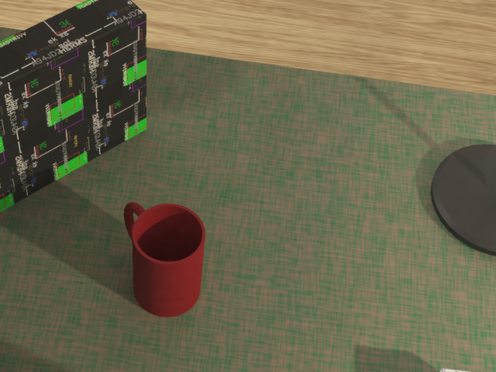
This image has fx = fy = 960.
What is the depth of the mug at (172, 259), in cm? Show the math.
Real span ≈ 6.7 cm
Edge pixels: (132, 259), (202, 259)
Apparent span = 202 - 132 = 70 px
Depth = focal length · real span / apparent span = 960 · 6.7 / 70 = 91.9 cm
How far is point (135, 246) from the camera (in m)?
0.91
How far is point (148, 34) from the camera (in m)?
2.46
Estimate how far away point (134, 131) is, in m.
1.11
